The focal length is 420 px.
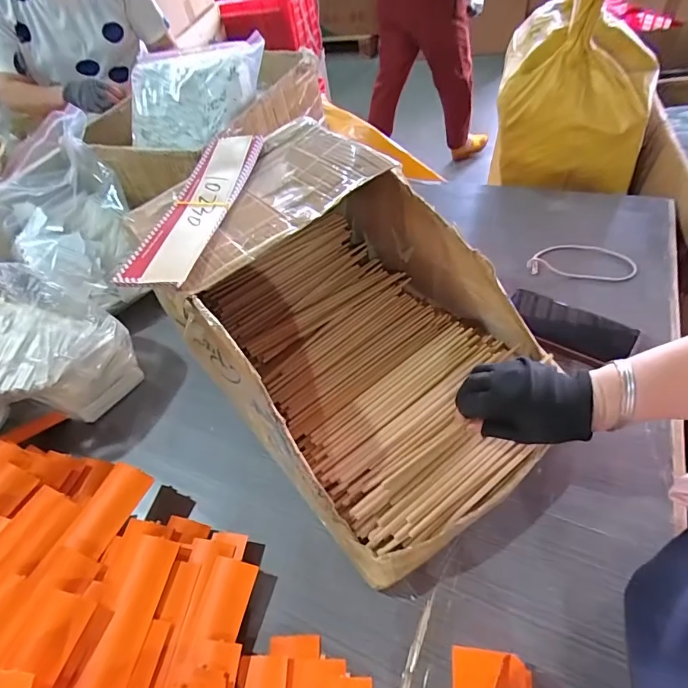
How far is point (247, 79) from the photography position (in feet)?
2.386

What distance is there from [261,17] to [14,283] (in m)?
2.033

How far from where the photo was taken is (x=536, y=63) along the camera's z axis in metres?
0.737

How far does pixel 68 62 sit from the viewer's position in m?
1.151

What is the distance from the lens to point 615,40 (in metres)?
0.714

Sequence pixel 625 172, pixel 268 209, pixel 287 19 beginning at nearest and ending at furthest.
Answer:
pixel 268 209, pixel 625 172, pixel 287 19

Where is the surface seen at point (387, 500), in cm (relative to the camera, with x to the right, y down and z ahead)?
(4.2, 15.1, 40.9)

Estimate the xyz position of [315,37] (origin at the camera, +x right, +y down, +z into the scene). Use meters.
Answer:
(-0.149, -1.625, 2.242)

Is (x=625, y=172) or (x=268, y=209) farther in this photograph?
(x=625, y=172)

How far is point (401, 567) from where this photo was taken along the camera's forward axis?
0.389 m

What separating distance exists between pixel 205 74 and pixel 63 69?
0.744 metres

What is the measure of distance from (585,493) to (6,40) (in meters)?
1.565

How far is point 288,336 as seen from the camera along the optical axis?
1.894 ft

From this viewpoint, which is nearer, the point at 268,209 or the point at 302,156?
the point at 268,209

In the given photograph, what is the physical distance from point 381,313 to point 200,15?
1.986 metres

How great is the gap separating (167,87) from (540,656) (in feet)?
3.094

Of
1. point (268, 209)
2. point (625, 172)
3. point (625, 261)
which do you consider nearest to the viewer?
point (268, 209)

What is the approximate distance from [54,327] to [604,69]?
957 mm

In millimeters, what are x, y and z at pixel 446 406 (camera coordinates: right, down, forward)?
(113, 69, 468)

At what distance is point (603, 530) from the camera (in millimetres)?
412

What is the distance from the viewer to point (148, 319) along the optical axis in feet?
2.315

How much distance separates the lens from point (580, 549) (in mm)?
406

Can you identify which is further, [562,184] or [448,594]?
[562,184]
